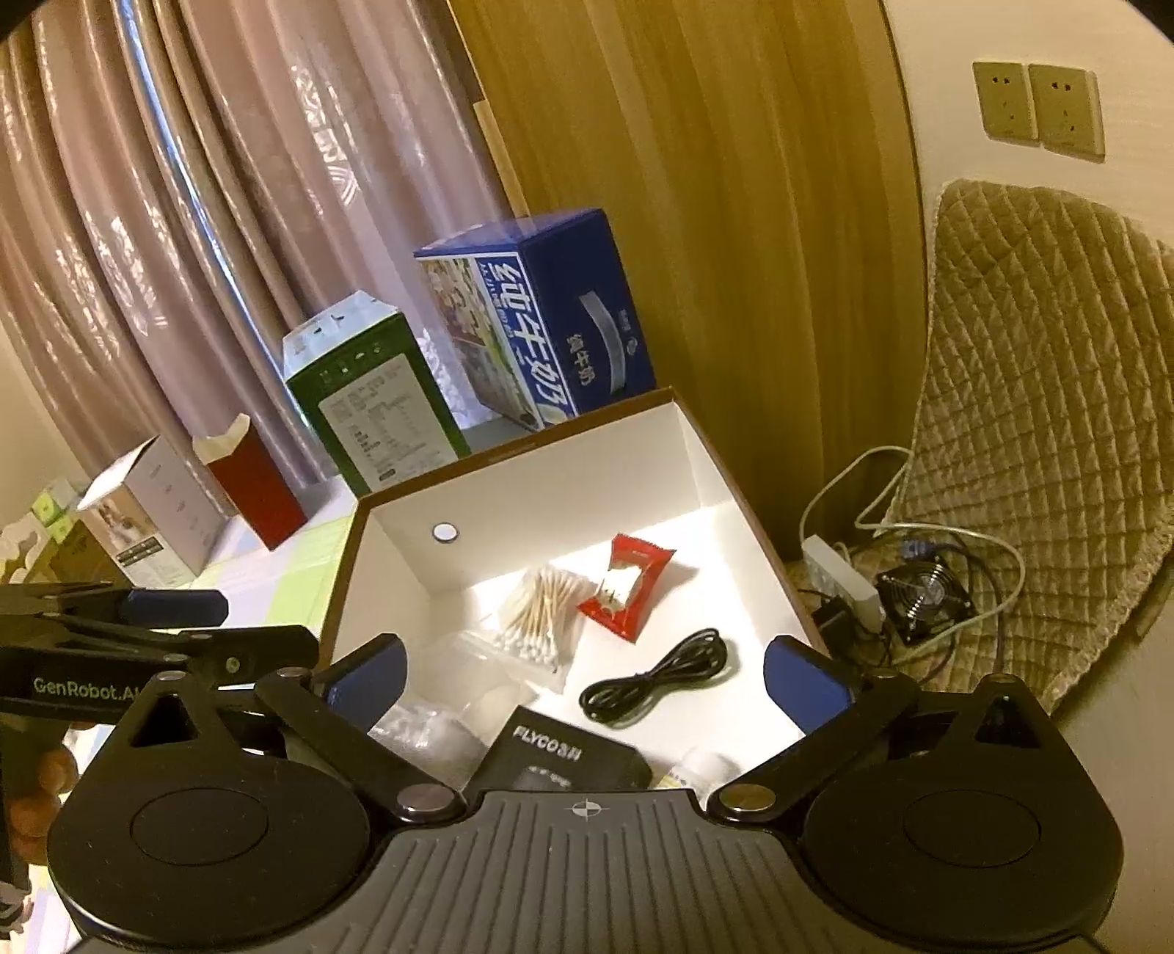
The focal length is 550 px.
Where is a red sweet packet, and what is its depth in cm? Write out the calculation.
Position in the image: (617, 607)
Edge pixels: (605, 627), (643, 540)
Size in the image = √((643 − 605)² + (627 − 540)²) = 95 px
Real size ≈ 6.6 cm
Distance = focal length × real size ÷ size in the image = 550 × 6.6 ÷ 95 = 38.2 cm
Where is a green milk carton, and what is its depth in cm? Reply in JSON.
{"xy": [360, 382], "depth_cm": 46.3}
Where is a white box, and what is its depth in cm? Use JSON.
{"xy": [633, 468], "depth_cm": 40.1}
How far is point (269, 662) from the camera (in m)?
0.154
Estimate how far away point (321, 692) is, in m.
0.087
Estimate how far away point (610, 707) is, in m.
0.316
